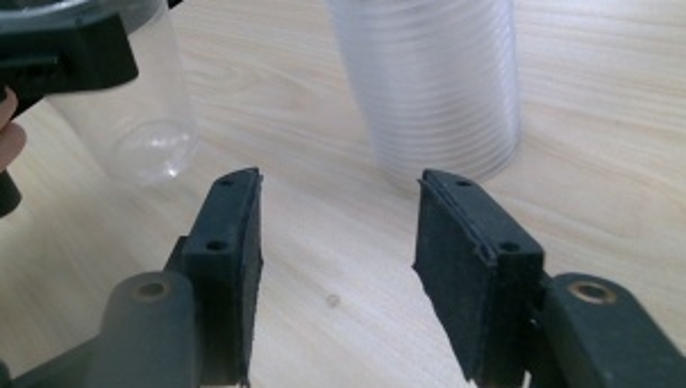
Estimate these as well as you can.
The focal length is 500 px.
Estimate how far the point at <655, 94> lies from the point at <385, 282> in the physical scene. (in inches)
The point at <385, 282> and the point at <655, 94> are 5.9 in apart.
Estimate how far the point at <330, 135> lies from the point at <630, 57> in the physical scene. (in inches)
The point at <630, 57> and the point at <330, 135> are 6.1 in apart.
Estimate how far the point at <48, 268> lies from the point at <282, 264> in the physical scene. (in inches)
The point at <282, 264> and the point at <48, 268> are 5.9 in apart.
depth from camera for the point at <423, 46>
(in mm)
Seen from the camera, the point at <423, 46> lies at a depth of 178 mm.
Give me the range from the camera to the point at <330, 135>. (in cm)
Looking through the camera, the point at <330, 135> is about 28.1 cm away.
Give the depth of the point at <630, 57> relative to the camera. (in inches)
Seen from the camera, the point at <630, 57> lies at a depth of 10.0 in.
